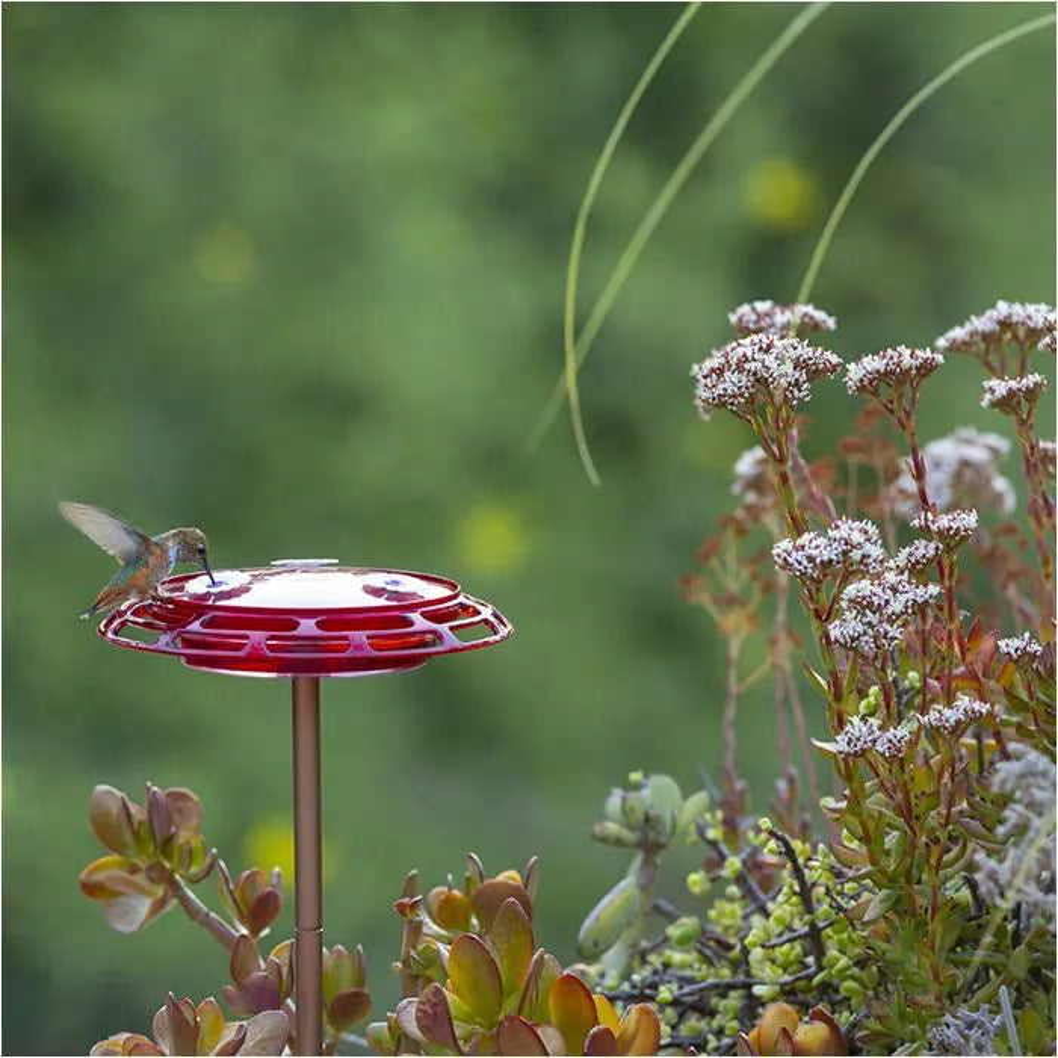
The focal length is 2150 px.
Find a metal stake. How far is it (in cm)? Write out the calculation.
Position in the image: (306, 863)
Edges: (306, 676), (309, 1054)
Size in the image = sqrt((309 - 306)^2 + (1054 - 676)^2) = 378 px
Real size ≈ 20.1 cm
Depth = focal length * real size / size in the image = 2150 * 20.1 / 378 = 114.3 cm
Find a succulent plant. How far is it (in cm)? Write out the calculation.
Position in the image: (250, 907)
Edges: (92, 792), (325, 1052)
Size in the image = sqrt((325 - 92)^2 + (1052 - 792)^2) = 349 px
Real size ≈ 20.9 cm
Depth = focal length * real size / size in the image = 2150 * 20.9 / 349 = 128.8 cm
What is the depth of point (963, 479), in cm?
145.9
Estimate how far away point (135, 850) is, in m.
1.290
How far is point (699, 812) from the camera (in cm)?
139.2
